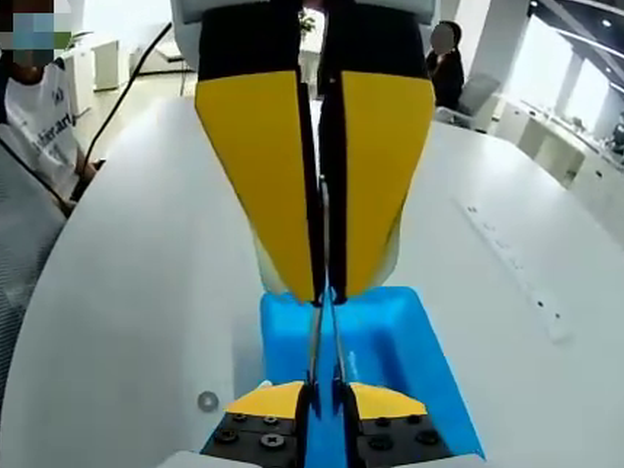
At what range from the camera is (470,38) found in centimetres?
297.2

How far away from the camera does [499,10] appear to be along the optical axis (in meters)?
2.57

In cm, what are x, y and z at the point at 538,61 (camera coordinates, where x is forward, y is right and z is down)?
(306.4, 326.2, -260.4)

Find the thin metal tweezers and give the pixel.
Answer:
(338, 339)

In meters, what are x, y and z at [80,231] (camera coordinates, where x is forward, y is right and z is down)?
(0.290, -0.275, -0.006)

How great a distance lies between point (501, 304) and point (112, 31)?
486.4 centimetres

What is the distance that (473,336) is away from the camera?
0.875 feet

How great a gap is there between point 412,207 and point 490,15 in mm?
4064

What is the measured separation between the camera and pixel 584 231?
1.713 feet

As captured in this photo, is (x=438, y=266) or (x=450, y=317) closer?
(x=450, y=317)

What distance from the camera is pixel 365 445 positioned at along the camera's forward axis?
0.212ft

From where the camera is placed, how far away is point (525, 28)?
2.76m

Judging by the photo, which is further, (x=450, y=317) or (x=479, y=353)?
(x=450, y=317)

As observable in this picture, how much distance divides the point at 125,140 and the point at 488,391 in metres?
0.65

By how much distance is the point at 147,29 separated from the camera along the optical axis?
3113mm

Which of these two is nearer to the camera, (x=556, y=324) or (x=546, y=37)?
(x=556, y=324)

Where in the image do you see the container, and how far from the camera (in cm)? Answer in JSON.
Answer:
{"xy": [408, 343], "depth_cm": 22.6}

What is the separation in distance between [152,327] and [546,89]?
209.26 inches

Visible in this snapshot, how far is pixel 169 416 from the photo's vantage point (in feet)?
0.57
